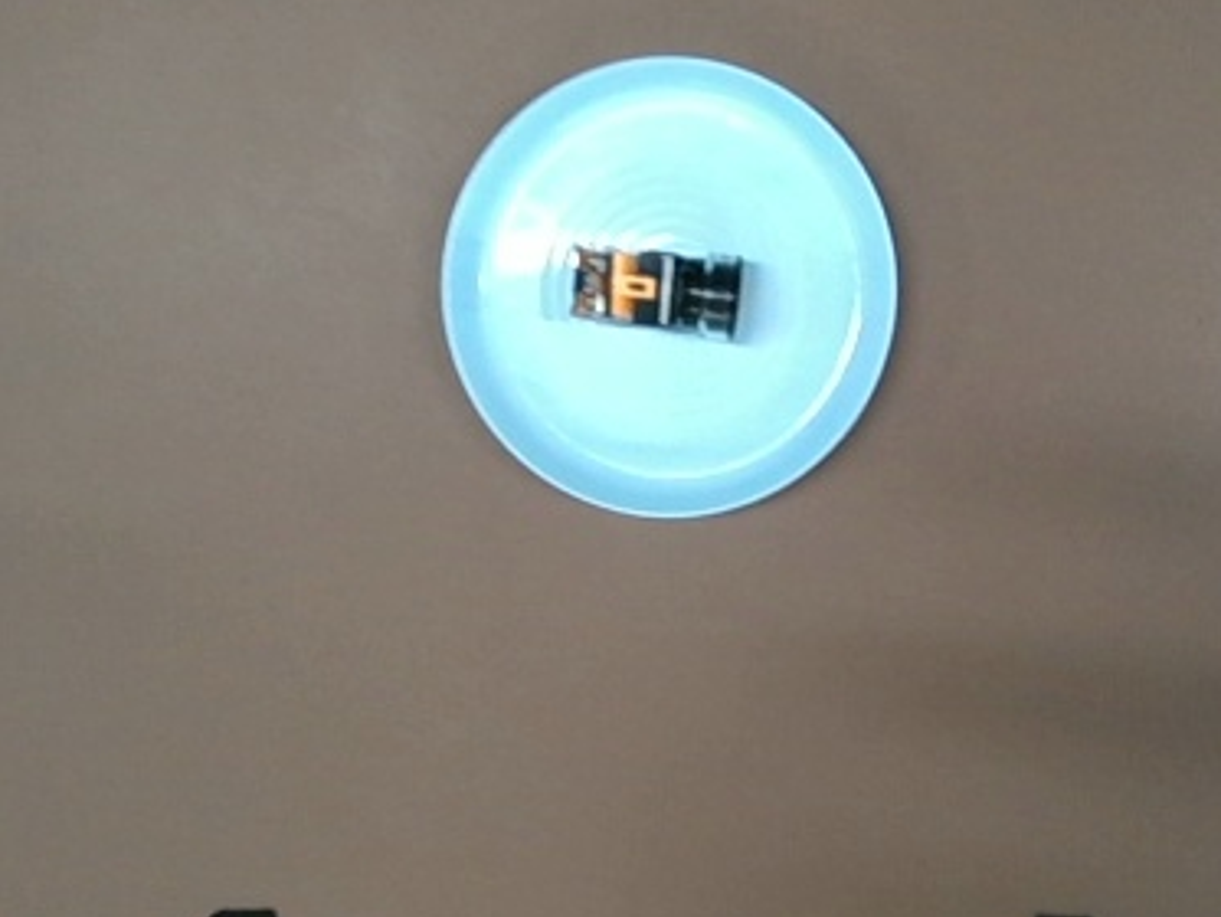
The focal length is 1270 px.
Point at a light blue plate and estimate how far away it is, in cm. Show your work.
Position in the image: (643, 155)
Edge pixels: (669, 57), (669, 515)
Size in the image = 515 - 57 = 458 px
True size ≈ 18.5 cm
Distance from the camera = focal length * true size / size in the image = 1270 * 18.5 / 458 = 51.3 cm
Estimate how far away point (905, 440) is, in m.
0.537
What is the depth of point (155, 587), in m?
0.561
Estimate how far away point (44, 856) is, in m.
0.581
